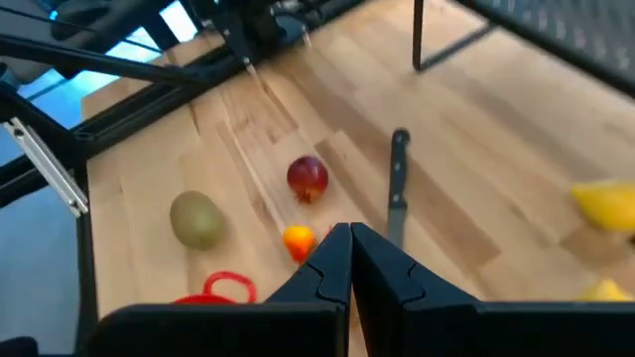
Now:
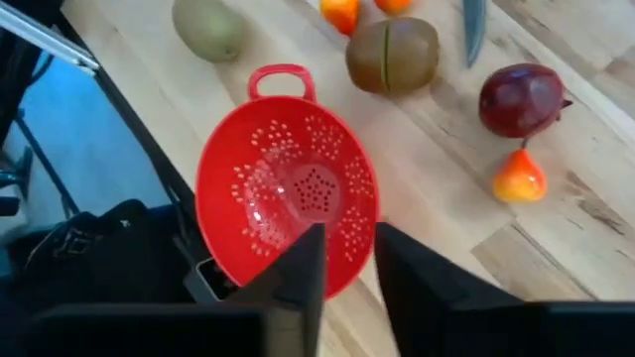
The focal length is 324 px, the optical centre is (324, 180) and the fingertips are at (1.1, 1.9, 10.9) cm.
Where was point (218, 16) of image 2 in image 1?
[207, 216]
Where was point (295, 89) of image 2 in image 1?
[240, 296]
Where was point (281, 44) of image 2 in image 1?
[246, 250]
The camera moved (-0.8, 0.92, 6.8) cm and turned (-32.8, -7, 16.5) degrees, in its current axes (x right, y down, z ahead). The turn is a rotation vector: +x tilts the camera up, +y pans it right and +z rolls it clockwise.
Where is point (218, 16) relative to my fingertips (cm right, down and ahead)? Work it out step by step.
Same point in image 1: (207, 216)
Lens distortion: small, but the shift is too small to rely on once the turn is undone
Depth by eye ~ 27.9 cm
Right of the camera ~ -9.2 cm
Down from the camera ~ -14.3 cm
Offset = (right, down, depth) - fingertips = (-9.2, -14.3, 27.9) - (1.1, 1.9, 10.9) = (-10.3, -16.2, 17.0) cm
Between the fingers? no
